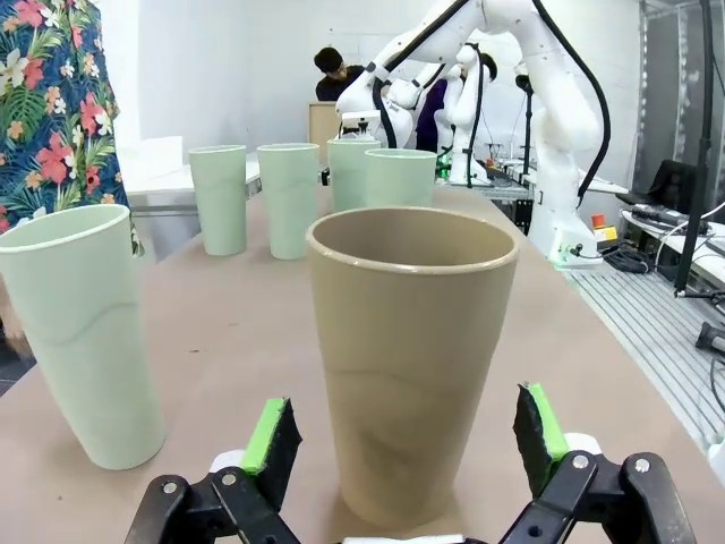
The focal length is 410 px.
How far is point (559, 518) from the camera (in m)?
0.06
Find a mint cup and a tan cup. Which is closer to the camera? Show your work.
Mint cup: at (78, 339), depth ≈ 17.7 cm
Tan cup: at (410, 350), depth ≈ 14.2 cm
Depths: 14.2 < 17.7
Closer: tan cup
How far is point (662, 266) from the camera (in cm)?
94.1
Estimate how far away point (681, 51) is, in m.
2.40
